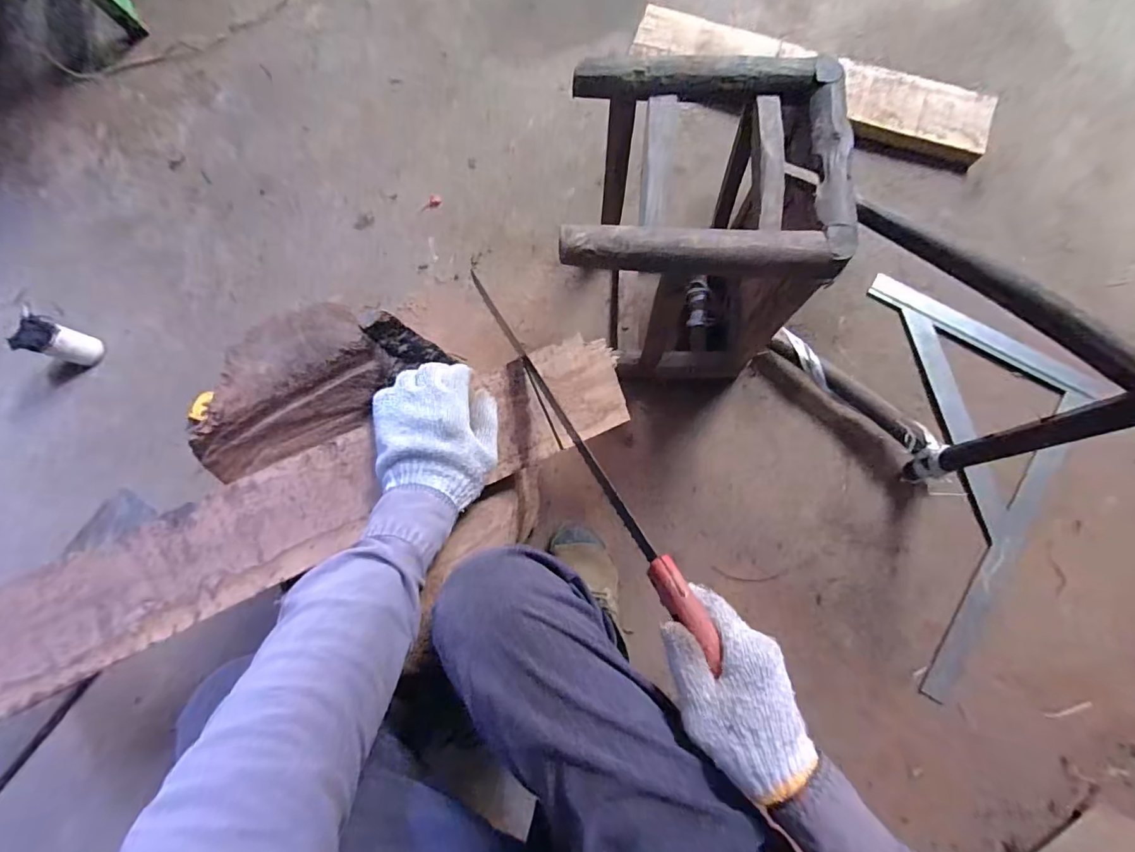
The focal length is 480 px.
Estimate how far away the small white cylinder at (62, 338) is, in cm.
83.2
